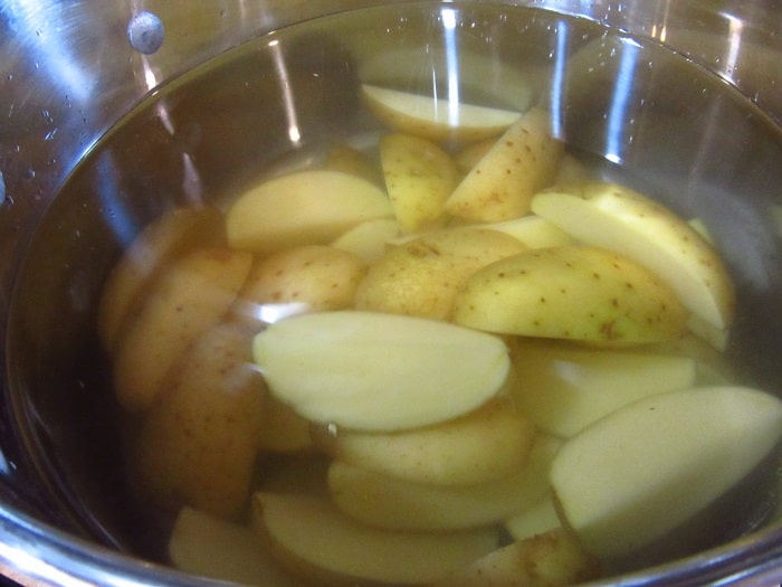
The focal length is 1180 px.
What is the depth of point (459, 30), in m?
0.557
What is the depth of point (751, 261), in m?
0.457
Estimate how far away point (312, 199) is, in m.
0.473
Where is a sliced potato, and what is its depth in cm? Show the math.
Location: (378, 369)
Opposite edges: (255, 360), (505, 376)
Size in pixels = √((505 - 255)² + (376 - 360)²) = 251 px
Real size ≈ 8.3 cm
Distance = focal length × real size / size in pixels = 1180 × 8.3 / 251 = 39.0 cm
